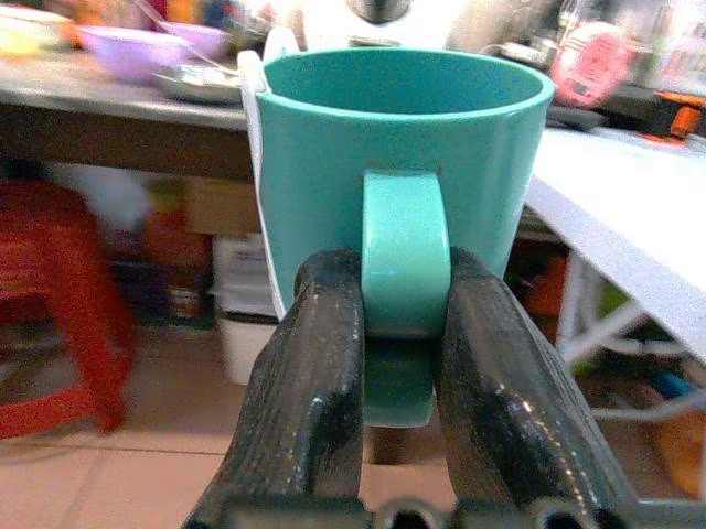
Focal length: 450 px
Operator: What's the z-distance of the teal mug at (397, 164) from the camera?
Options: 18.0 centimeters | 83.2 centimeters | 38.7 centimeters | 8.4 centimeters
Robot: 8.4 centimeters
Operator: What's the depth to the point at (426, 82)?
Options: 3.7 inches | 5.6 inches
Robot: 5.6 inches
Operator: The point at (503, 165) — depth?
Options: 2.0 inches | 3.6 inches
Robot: 3.6 inches
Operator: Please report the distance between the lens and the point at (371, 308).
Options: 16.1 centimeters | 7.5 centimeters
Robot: 7.5 centimeters
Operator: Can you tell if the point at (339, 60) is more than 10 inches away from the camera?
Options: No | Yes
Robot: No
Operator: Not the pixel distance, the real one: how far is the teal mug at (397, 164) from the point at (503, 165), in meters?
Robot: 0.023 meters
